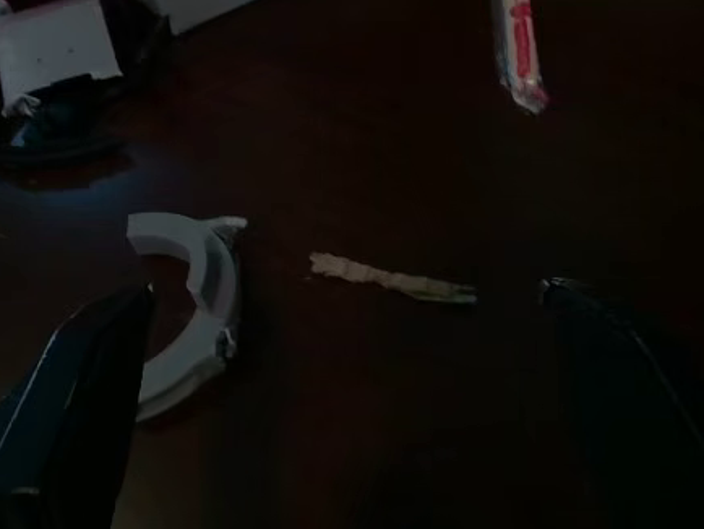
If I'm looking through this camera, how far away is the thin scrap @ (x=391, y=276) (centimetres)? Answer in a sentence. The depth of the thin scrap @ (x=391, y=276) is 19.3 cm.
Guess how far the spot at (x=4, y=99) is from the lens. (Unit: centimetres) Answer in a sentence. The spot at (x=4, y=99) lies at roughly 26.6 cm from the camera.
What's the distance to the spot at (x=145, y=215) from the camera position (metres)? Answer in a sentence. The camera is separated from the spot at (x=145, y=215) by 0.210 m.
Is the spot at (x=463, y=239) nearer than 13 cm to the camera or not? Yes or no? No.
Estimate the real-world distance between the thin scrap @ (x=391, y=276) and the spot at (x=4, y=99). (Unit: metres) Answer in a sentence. Measured point to point, the thin scrap @ (x=391, y=276) and the spot at (x=4, y=99) are 0.192 m apart.
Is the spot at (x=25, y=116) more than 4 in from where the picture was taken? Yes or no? Yes.
